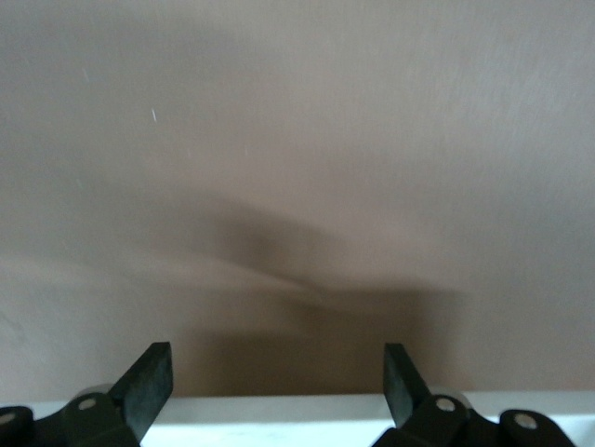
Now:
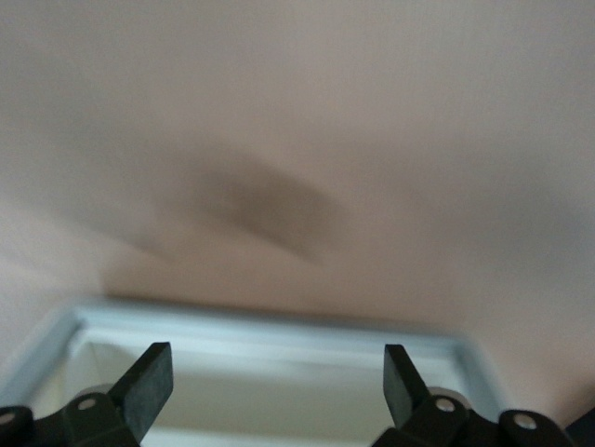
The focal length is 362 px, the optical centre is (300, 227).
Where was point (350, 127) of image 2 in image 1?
[341, 260]
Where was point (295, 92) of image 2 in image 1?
[290, 240]
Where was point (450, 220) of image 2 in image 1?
[445, 321]
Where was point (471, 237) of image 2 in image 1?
[467, 332]
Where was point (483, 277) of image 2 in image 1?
[486, 365]
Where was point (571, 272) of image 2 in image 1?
[568, 350]
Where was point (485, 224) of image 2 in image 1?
[478, 321]
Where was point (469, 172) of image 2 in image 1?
[453, 281]
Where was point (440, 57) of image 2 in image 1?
[409, 199]
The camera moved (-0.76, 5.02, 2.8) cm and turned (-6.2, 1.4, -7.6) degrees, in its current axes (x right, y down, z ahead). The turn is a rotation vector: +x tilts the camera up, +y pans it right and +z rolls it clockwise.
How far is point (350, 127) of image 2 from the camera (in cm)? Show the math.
Same point in image 1: (341, 260)
Lens distortion: small
Corrected for the turn = (341, 260) rotated by (6.2, -1.4, 7.6) degrees = (330, 225)
Disparity in y = 225 - 127 = 98 px
Pixels from centre = 225 - 227 = -2 px
Depth = (focal length * move down - pixels from centre * move ahead) / disparity = (362 * 5.02 - (-2) * 2.8) / 98 = (1817.24 - (-5.6)) / 98 = 1822.84 / 98 = 18.6 cm
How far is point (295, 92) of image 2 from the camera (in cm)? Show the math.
Same point in image 1: (290, 240)
Lens distortion: small
Corrected for the turn = (290, 240) rotated by (6.2, -1.4, 7.6) degrees = (282, 199)
Disparity in y = 199 - 92 = 107 px
Pixels from centre = 199 - 227 = -28 px
Depth = (focal length * move down - pixels from centre * move ahead) / disparity = (362 * 5.02 - (-28) * 2.8) / 107 = (1817.24 - (-78.4)) / 107 = 1895.64 / 107 = 17.7 cm
